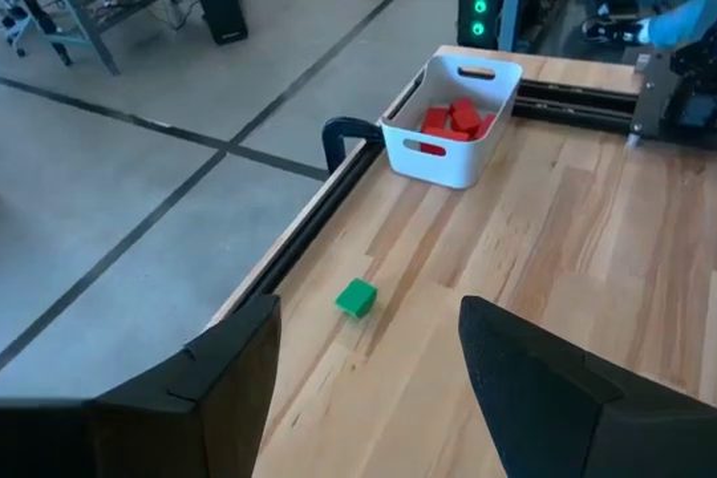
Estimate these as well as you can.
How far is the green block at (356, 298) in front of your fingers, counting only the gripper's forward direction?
It's 31.5 cm.
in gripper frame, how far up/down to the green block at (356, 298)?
You'd move 15.6 cm down.
